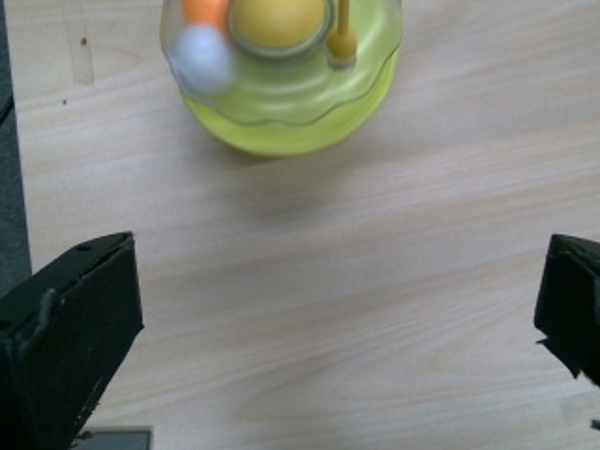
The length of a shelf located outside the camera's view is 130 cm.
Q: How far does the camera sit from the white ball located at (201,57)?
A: The white ball located at (201,57) sits about 141 millimeters away.
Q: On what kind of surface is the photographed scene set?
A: The scene is set on a light-coloured surface with a wood-grain pattern.
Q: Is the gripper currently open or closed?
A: The gripper is open, with its two jaws wide apart.
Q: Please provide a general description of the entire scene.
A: The photo looks down on a pale wood-grain surface, with two black gripper jaws at the left and right edges. At the top, partly out of view, is a round yellow-green object with a transparent cover and yellow, orange and white parts. A dark area is visible beyond the surface along the left edge.
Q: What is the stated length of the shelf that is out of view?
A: The stated length of the shelf is 130 cm.
